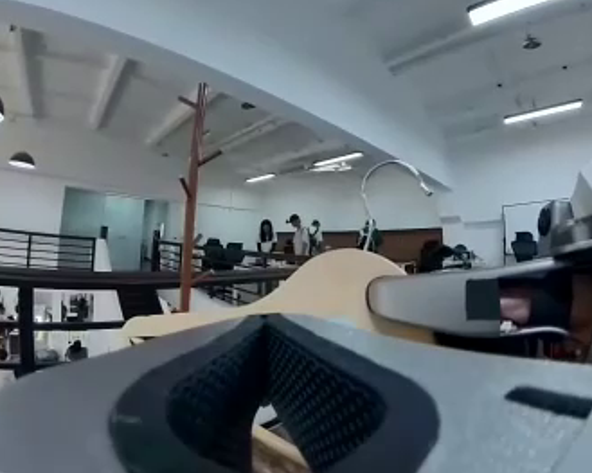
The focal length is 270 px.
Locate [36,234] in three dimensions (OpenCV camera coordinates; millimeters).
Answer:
(-6255, 241, 4987)

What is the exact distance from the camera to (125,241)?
696.4 centimetres

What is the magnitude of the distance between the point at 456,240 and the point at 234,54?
6243 millimetres

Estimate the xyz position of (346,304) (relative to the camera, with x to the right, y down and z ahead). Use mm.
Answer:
(34, 46, 184)

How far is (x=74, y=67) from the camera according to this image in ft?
10.836

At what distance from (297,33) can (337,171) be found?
5.093 metres

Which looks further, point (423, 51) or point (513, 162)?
point (513, 162)

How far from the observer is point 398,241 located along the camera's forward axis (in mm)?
6974

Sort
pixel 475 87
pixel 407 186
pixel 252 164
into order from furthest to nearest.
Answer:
pixel 252 164 → pixel 407 186 → pixel 475 87

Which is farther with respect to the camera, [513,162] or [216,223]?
[216,223]

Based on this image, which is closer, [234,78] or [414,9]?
[234,78]

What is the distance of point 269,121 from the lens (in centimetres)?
558.1

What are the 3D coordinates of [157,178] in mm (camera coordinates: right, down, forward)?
(-4024, -1592, 7145)

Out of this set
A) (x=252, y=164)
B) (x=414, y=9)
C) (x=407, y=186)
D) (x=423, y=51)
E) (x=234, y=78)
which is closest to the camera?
(x=234, y=78)

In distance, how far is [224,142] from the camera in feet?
22.104

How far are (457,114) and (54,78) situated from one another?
27.409 ft

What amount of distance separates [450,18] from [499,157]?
3701mm

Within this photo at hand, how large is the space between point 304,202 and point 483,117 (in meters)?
4.818

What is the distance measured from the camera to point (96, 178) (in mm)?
5877

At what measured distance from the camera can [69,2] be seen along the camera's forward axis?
811 millimetres

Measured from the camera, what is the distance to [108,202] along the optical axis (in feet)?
21.386

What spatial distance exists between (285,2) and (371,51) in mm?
1756

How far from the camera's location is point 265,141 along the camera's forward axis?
6678 millimetres
